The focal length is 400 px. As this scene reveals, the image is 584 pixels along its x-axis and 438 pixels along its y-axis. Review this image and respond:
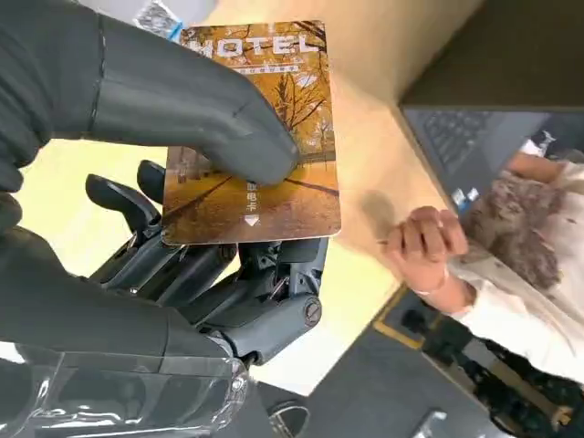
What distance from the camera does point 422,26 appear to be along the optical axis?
1.266 ft

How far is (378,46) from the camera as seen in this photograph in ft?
1.210

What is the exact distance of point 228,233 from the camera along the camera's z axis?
0.384ft

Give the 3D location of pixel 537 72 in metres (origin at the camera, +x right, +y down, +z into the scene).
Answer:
(0.189, -0.113, 0.303)

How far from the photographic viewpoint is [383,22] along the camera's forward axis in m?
0.361

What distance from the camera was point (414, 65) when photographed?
1.326 ft

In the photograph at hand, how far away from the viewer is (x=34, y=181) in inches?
10.46

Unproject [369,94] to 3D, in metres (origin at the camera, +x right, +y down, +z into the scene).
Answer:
(0.076, -0.123, 0.390)

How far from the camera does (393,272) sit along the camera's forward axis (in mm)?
557

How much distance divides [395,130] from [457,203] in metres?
0.173

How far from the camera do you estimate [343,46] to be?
0.350 meters

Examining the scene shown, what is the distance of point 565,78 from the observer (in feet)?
0.931

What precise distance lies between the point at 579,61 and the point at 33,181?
393 millimetres

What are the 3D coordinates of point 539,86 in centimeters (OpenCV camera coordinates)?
(18.6, -10.0, 29.5)
